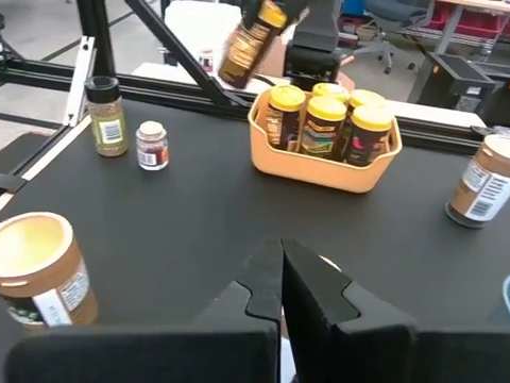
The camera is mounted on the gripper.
| real length of the yellow-lidded spice jar seen at (325, 112) | 8.0 centimetres |
| the yellow-lidded spice jar seen at (325, 112) - width | 4.6 centimetres |
| the yellow-lidded spice jar seen at (325, 112) depth from viewpoint | 44.0 centimetres |
